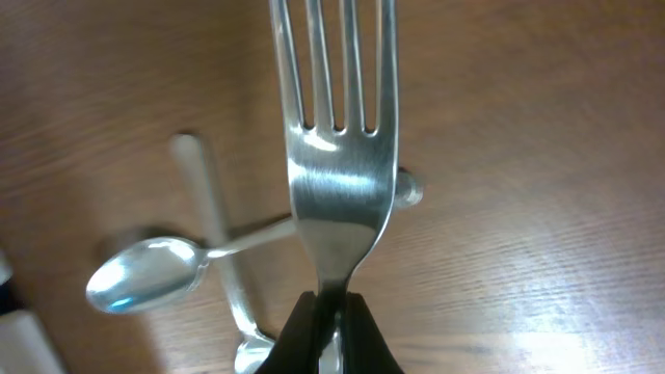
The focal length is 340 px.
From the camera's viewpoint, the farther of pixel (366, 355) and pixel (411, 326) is pixel (411, 326).
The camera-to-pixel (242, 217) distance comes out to 19.4 centimeters.
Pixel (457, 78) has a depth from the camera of 16.2 centimeters.
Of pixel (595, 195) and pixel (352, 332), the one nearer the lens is pixel (352, 332).
